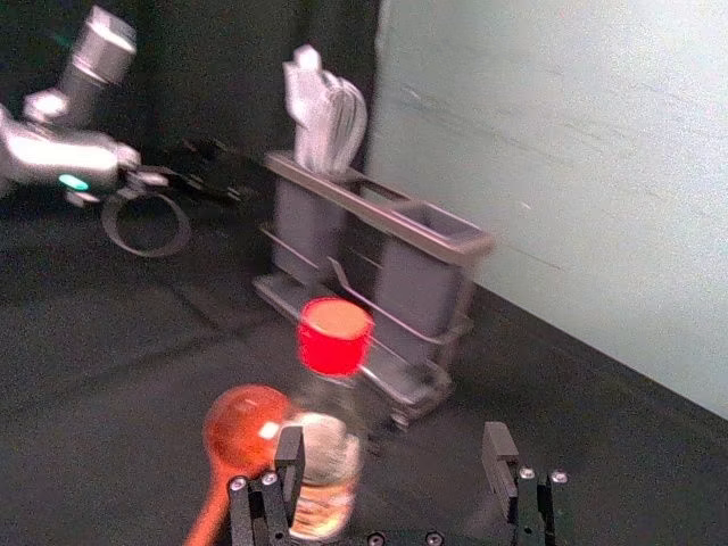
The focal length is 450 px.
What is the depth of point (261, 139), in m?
0.994
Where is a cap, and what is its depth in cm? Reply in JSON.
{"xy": [334, 329], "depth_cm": 18.8}
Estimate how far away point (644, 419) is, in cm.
43.6
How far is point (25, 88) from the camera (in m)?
0.735
